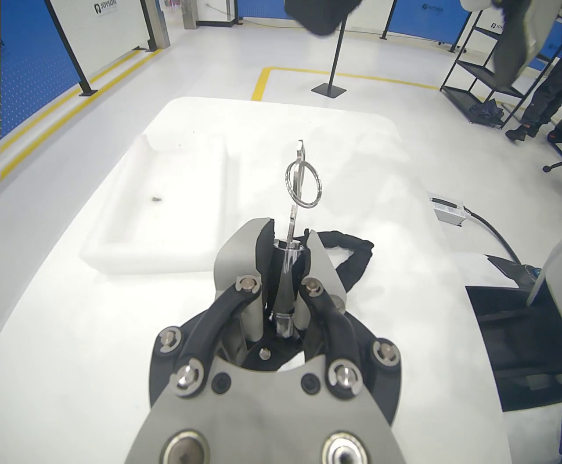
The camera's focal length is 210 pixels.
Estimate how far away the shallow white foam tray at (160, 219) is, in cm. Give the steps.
Physical size ≈ 16.4 cm
Edge pixels: (105, 203), (225, 206)
Size in the image = √((225 − 105)² + (206 − 203)²) = 120 px
Distance from the camera = focal length × physical size ÷ size in the image = 210 × 16.4 ÷ 120 = 28.7 cm
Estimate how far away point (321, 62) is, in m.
2.616
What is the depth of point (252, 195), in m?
0.366
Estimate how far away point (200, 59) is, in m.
2.570
